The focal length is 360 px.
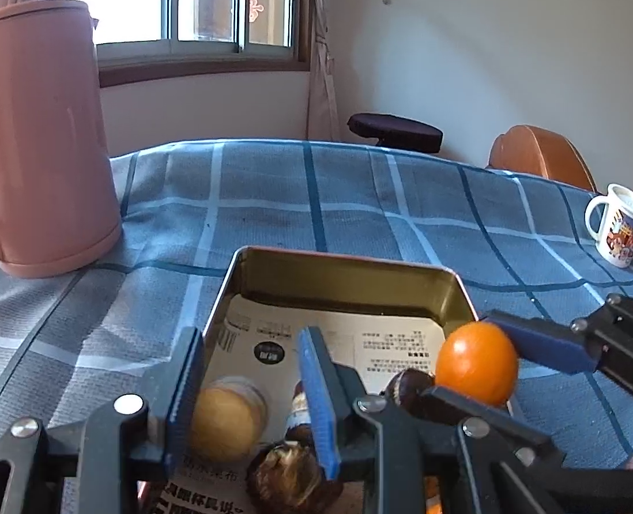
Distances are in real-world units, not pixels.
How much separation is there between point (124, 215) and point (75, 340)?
18.4 centimetres

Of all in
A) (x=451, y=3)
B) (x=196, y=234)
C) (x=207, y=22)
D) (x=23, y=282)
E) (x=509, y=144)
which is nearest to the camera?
(x=23, y=282)

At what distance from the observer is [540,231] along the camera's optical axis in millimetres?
417

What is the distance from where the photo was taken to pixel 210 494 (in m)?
0.122

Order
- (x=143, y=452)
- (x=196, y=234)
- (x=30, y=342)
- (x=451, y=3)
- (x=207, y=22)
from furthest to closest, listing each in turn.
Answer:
(x=451, y=3), (x=207, y=22), (x=196, y=234), (x=30, y=342), (x=143, y=452)

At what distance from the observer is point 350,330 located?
0.762 ft

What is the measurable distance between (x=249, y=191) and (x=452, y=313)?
9.13 inches

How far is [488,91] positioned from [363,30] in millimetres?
970

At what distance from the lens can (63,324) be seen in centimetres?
18.7

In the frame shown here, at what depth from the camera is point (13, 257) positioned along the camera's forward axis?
211mm

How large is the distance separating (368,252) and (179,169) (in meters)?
0.218

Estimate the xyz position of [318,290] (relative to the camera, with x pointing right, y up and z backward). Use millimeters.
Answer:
(2, -23, -242)

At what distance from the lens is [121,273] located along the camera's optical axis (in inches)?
9.81

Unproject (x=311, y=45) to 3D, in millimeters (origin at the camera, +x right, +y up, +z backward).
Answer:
(24, 1406, -2063)

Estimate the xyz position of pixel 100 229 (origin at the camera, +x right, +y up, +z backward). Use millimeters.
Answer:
(-186, 23, -264)

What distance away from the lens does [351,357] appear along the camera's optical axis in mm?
213

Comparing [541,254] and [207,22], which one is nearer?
[541,254]

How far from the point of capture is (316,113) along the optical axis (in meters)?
2.292

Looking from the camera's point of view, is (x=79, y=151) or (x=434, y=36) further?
(x=434, y=36)

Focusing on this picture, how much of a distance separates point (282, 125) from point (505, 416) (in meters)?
2.151

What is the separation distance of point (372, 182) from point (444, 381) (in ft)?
0.996

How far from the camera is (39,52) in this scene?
0.162 metres
